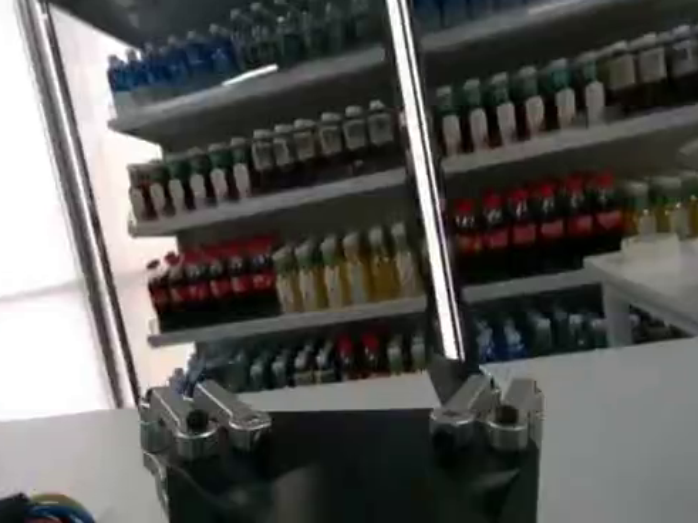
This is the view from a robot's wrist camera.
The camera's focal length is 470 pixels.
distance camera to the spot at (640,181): 128.2 centimeters
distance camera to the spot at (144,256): 212.2 centimeters
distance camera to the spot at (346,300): 137.7 centimeters
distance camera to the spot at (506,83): 128.9 centimeters
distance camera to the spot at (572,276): 124.8 centimeters
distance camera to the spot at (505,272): 132.5 centimeters
